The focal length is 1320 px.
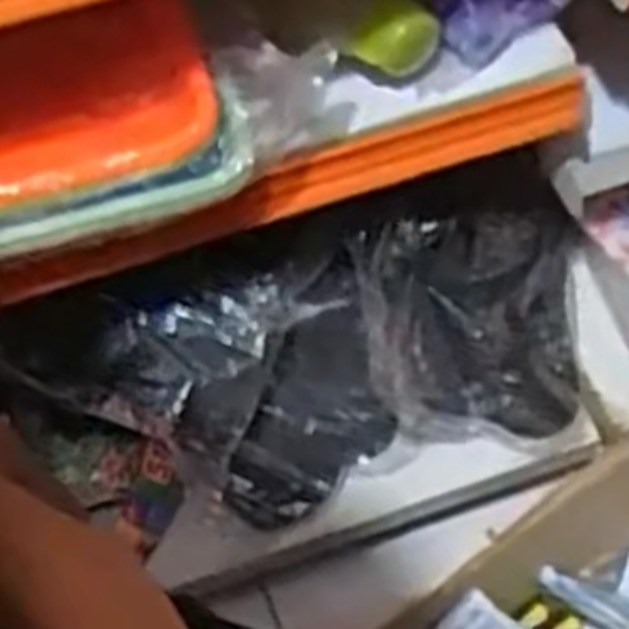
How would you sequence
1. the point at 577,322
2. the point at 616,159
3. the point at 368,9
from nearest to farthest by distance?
the point at 368,9
the point at 616,159
the point at 577,322

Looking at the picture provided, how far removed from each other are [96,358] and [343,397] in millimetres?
174

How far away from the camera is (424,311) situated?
0.95 meters

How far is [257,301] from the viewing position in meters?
0.92

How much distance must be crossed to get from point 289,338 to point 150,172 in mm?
240

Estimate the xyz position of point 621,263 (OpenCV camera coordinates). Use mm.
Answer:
(234, -39, 1003)

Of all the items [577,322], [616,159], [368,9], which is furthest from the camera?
[577,322]

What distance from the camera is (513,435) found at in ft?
3.19

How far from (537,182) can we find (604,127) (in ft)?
0.31

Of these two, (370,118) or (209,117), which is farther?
(370,118)

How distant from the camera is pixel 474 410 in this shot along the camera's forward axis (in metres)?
0.97

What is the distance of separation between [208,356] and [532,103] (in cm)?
27.3

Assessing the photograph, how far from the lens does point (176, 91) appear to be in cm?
74.7

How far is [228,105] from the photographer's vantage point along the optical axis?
748 mm

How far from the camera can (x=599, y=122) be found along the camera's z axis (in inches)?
36.21

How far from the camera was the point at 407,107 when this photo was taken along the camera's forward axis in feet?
2.71

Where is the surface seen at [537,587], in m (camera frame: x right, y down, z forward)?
(0.158, 0.194, 0.931)

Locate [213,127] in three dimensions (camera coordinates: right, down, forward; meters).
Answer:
(-0.056, -0.104, 0.745)

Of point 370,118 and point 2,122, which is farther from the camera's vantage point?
point 370,118

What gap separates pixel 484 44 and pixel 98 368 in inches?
12.86

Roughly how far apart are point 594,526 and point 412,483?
13.6cm

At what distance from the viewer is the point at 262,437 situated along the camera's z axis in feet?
3.06

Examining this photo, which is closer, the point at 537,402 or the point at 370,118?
the point at 370,118
